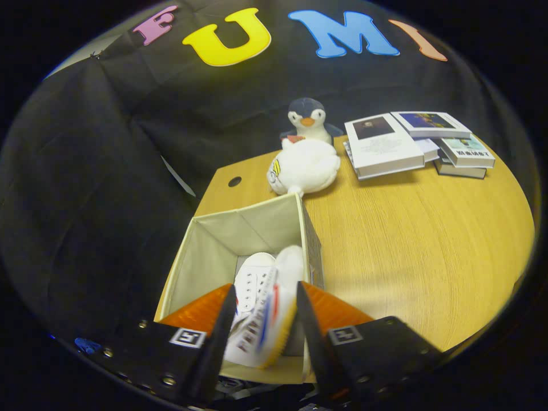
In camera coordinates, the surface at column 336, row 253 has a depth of 34 cm.
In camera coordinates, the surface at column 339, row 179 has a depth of 46 cm.
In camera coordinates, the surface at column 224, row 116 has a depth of 68 cm.
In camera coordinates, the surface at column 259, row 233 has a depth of 33 cm.
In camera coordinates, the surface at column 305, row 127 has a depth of 47 cm.
